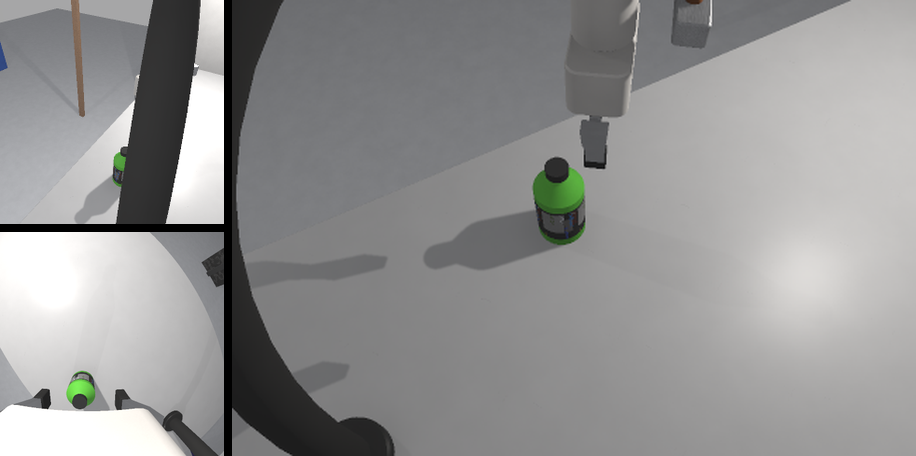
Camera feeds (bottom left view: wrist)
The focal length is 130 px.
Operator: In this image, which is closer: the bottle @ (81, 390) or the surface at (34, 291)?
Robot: bottle @ (81, 390)
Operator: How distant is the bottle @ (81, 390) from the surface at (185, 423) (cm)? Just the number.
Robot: 51.4
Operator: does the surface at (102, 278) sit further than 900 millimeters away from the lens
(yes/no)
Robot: No.
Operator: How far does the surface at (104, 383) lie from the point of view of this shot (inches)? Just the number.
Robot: 15.1
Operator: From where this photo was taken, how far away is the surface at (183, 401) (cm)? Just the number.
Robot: 44.4
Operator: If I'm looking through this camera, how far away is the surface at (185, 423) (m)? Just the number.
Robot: 0.458
